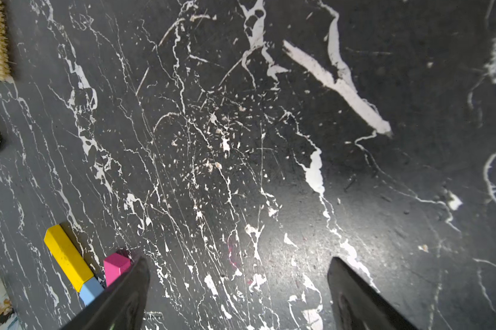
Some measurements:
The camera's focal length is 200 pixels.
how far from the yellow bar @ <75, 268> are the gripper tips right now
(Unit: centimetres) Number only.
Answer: 29.6
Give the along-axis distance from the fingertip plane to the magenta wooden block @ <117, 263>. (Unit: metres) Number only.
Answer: 0.089
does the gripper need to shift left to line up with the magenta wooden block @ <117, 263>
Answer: yep
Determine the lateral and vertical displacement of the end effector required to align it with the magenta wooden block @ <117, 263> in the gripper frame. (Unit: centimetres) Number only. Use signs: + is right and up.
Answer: (-14.1, -12.0)
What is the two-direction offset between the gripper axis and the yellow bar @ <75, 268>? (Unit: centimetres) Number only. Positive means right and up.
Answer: (-22.1, -16.2)
